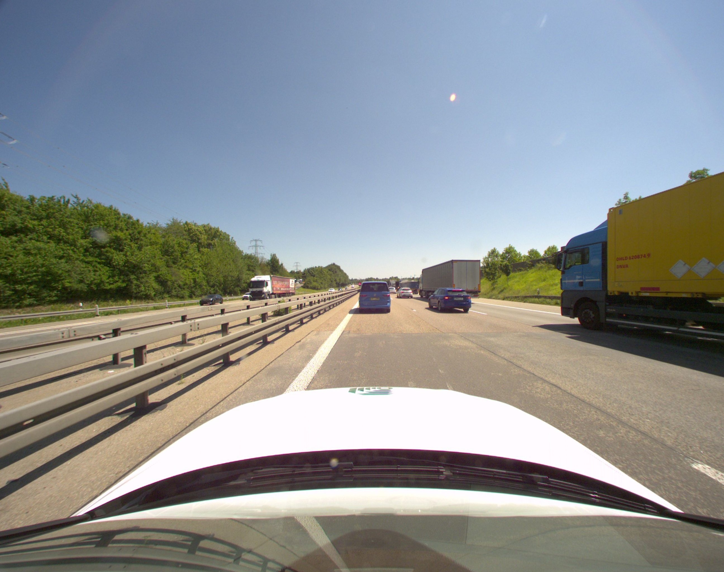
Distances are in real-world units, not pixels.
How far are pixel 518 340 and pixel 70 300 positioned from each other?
3937 cm

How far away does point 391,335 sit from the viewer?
8488 mm

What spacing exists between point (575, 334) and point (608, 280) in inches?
83.5

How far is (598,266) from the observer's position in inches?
359

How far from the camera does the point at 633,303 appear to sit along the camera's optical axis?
8.39 m

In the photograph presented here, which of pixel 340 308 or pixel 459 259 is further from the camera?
pixel 459 259

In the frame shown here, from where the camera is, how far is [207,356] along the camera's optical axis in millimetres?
4300

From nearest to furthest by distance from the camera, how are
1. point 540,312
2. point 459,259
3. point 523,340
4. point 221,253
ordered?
point 523,340 < point 540,312 < point 459,259 < point 221,253

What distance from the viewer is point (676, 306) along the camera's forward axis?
7.36m

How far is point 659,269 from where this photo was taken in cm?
716

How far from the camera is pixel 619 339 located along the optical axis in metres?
7.65

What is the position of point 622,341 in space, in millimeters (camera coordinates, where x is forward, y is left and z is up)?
(7276, -6853, -1525)

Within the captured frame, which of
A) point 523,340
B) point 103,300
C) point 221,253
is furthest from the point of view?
point 221,253

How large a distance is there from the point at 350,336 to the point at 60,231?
3591 centimetres

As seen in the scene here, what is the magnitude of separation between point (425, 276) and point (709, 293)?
30.1 meters

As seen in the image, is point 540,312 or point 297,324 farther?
point 540,312

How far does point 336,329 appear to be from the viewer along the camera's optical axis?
9841 millimetres

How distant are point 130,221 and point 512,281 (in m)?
55.6

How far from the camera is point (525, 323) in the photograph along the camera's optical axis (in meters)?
11.0

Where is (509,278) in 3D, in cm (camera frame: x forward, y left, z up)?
(4539, -2382, 91)

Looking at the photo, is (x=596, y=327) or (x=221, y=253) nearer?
(x=596, y=327)

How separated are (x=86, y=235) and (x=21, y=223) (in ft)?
22.4

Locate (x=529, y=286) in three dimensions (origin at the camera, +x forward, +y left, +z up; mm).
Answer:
(33538, -20109, -317)
